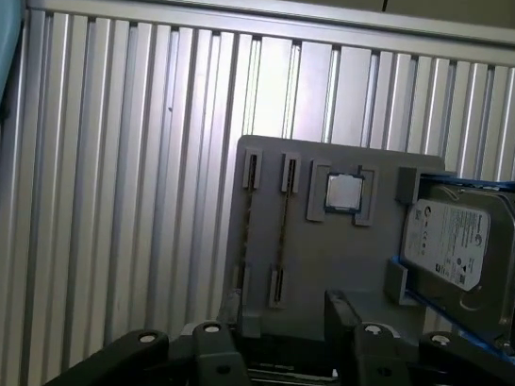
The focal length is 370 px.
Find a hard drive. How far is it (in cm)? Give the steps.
Pixel: (473, 272)
Opposite edges: (461, 328), (484, 187)
Size in the image = √((484 - 461)² + (328 - 187)²) = 143 px
True size ≈ 10.2 cm
Depth = focal length · true size / size in the image = 370 · 10.2 / 143 = 26.4 cm
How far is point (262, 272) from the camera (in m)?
0.366
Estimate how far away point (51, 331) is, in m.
0.371
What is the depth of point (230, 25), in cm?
35.7
